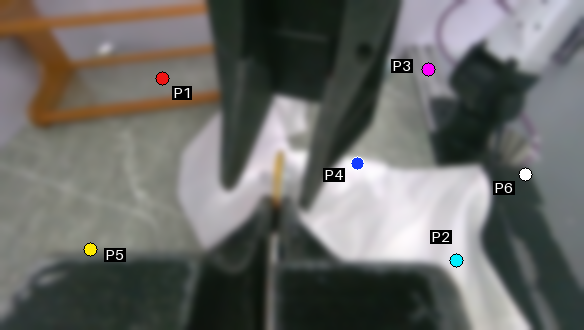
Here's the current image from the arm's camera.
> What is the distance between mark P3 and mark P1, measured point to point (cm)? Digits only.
54.1
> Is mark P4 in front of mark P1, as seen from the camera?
Yes
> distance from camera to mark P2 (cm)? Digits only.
32.1
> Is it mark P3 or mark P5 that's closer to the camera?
mark P5
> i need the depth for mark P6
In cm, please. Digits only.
42.8
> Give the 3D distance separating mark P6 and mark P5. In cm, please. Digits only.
60.5
